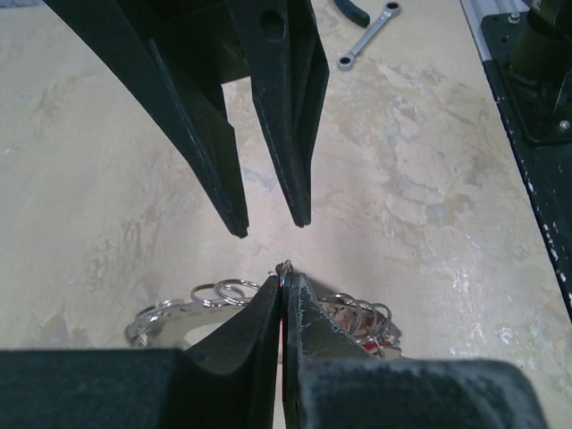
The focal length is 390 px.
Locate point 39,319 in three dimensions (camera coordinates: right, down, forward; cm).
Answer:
(-21.9, 9.4, 35.3)

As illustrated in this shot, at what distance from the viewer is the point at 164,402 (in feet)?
0.11

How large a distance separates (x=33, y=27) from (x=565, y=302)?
75.0 cm

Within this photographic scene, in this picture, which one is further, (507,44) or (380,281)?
(507,44)

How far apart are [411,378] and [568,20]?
40.6 centimetres

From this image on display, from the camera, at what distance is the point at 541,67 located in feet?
1.19

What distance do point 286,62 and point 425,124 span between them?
1.033 feet

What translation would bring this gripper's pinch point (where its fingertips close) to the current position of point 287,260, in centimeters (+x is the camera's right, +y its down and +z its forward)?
(0.1, 1.6, 19.9)

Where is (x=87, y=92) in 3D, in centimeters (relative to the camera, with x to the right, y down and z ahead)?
(-25.0, -15.4, 49.9)

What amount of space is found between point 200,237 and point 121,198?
10.3 centimetres

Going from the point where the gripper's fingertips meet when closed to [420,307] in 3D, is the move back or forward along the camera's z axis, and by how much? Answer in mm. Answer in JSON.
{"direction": "forward", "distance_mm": 162}

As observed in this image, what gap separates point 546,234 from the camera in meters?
0.32

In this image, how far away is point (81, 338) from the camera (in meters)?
0.34

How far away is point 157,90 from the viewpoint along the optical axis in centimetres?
13.6

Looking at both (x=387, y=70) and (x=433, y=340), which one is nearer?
(x=433, y=340)

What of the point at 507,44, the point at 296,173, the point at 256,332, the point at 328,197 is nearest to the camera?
the point at 256,332

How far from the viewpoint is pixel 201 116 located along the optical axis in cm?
15.1

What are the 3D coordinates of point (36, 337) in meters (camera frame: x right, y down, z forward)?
(-0.218, 0.107, 0.345)

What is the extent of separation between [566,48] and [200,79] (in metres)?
0.36

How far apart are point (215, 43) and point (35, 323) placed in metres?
0.32

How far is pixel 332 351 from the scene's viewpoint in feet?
0.26

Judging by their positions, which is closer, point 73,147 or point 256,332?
point 256,332

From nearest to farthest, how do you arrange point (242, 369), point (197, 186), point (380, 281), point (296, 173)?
point (242, 369)
point (296, 173)
point (380, 281)
point (197, 186)

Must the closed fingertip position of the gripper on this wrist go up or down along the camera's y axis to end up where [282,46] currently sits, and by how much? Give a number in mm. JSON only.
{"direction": "up", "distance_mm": 80}

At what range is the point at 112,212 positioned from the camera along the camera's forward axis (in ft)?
1.32

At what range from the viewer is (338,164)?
1.282 feet

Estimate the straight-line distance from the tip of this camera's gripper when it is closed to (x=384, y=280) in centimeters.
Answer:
19.9
